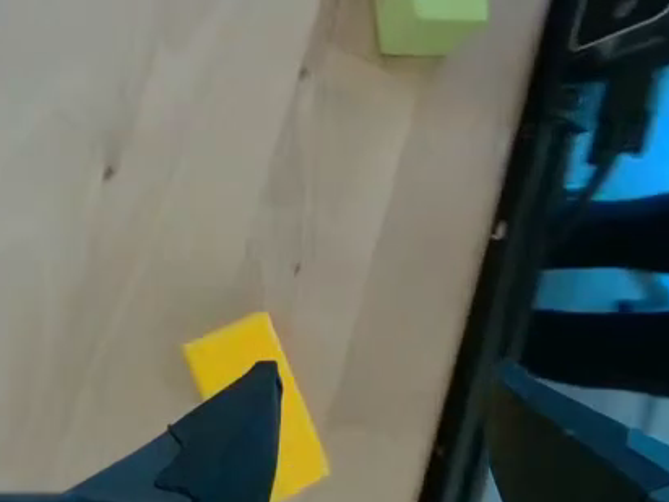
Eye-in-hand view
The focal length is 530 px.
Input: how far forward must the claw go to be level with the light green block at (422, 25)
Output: 10.7 centimeters
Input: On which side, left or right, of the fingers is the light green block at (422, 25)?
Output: Right
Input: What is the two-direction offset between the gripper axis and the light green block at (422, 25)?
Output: 2.4 centimeters to the right; 8.3 centimeters up
